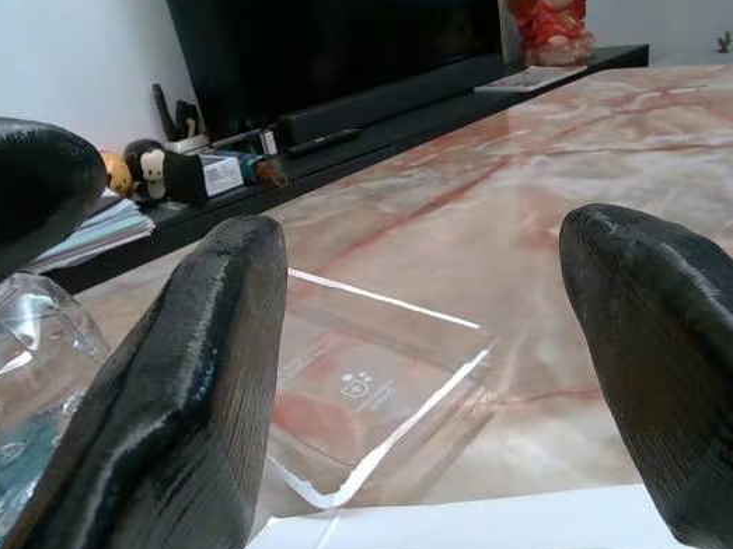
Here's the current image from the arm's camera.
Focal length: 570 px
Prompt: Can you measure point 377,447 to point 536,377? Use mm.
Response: Approx. 72 mm

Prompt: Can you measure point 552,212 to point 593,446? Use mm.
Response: Approx. 215 mm

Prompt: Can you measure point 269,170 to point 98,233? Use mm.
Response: Approx. 336 mm

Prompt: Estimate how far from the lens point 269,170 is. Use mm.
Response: Approx. 1120 mm

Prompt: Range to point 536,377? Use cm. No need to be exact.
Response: Approx. 23 cm

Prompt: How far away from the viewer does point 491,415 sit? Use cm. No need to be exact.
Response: Approx. 22 cm

